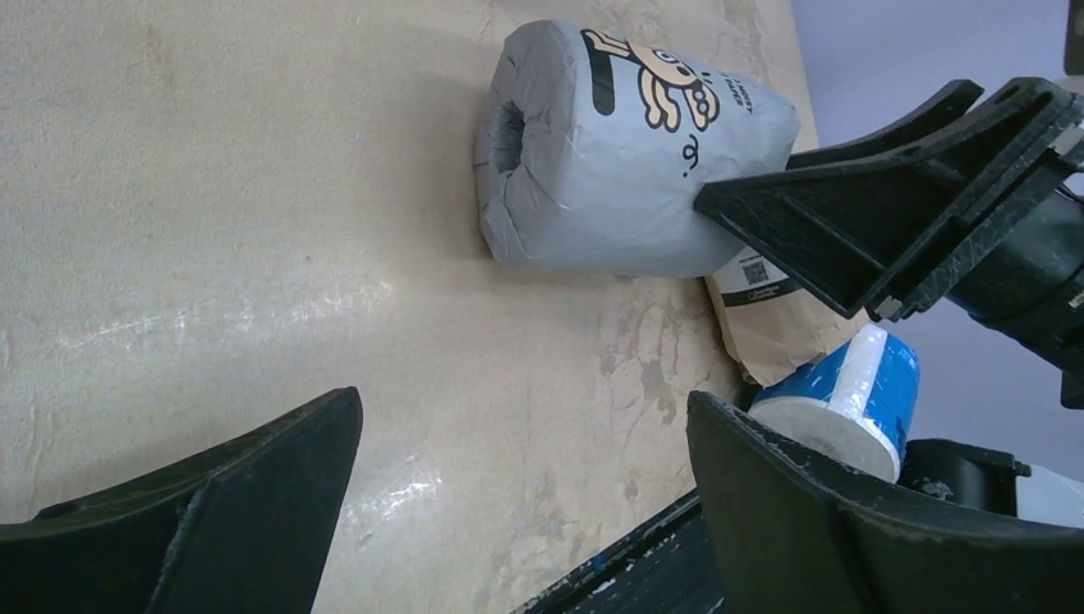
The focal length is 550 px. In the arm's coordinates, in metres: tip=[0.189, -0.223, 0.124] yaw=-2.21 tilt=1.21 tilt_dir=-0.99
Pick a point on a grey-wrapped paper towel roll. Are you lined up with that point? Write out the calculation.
Grey-wrapped paper towel roll: at (615, 124)
Going straight down, the gripper lands at: (344, 413)
Error right in the image ≈ 0.053 m
Error up in the image ≈ 0.109 m
Image right, in the arm's axes = (cos(yaw), sin(yaw)) = (cos(-2.21), sin(-2.21)) = (-0.597, -0.803)
Image up, in the arm's axes = (-sin(yaw), cos(yaw)) = (0.803, -0.597)
Move = error right * image right + error up * image up = 0.053 * (-0.597, -0.803) + 0.109 * (0.803, -0.597) = (0.056, -0.108) m
Goal = tip + move = (0.189, -0.223) + (0.056, -0.108) = (0.245, -0.331) m
Distance to move = sqrt(0.056^2 + (-0.108)^2) = 0.122 m
Lined up (within 0.02 m)? 0.122 >= 0.02, so no
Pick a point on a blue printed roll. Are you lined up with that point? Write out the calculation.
Blue printed roll: at (841, 406)
Going straight down, the gripper lands at: (344, 413)
Error right in the image ≈ 0.306 m
Error up in the image ≈ 0.014 m
Image right, in the arm's axes = (cos(yaw), sin(yaw)) = (cos(-2.21), sin(-2.21)) = (-0.597, -0.803)
Image up, in the arm's axes = (-sin(yaw), cos(yaw)) = (0.803, -0.597)
Move = error right * image right + error up * image up = 0.306 * (-0.597, -0.803) + 0.014 * (0.803, -0.597) = (-0.171, -0.254) m
Goal = tip + move = (0.189, -0.223) + (-0.171, -0.254) = (0.018, -0.477) m
Distance to move = sqrt((-0.171)^2 + (-0.254)^2) = 0.306 m
Lined up (within 0.02 m)? 0.306 >= 0.02, so no
